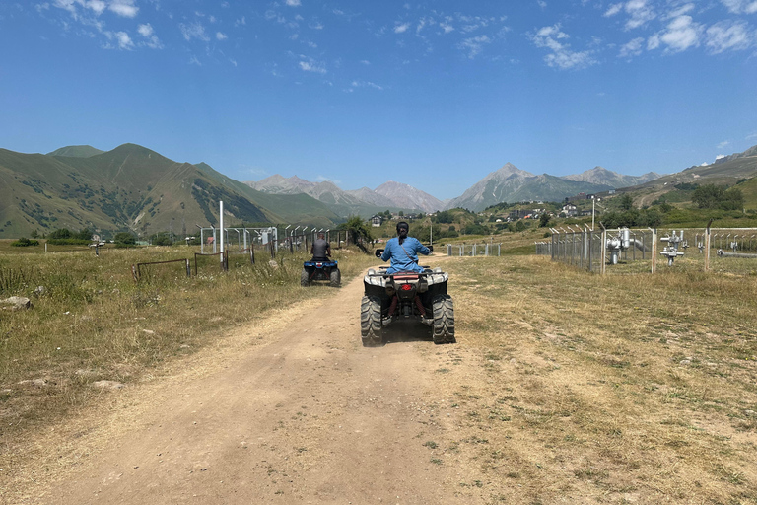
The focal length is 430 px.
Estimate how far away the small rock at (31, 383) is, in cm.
580.1
